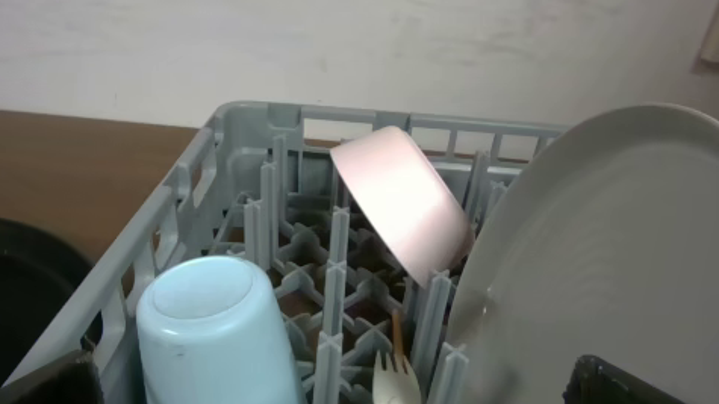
Question: Do we move right or left to line up with the white plate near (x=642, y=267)?
Answer: Right

Question: distance left right from fingers to the grey rack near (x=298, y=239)?
Answer: 2.9 centimetres left

Question: Ignoring left-right and up-down, how far ahead of the fingers along the tool axis is the white plate?
Answer: 10.2 centimetres

